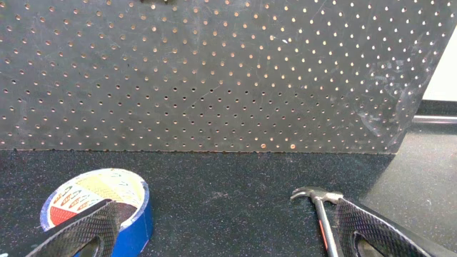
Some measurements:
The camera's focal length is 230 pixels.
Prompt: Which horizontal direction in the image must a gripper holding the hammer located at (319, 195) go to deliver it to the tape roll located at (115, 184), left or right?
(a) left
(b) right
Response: a

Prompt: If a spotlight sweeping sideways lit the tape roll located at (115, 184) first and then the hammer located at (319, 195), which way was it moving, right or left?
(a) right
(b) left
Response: a

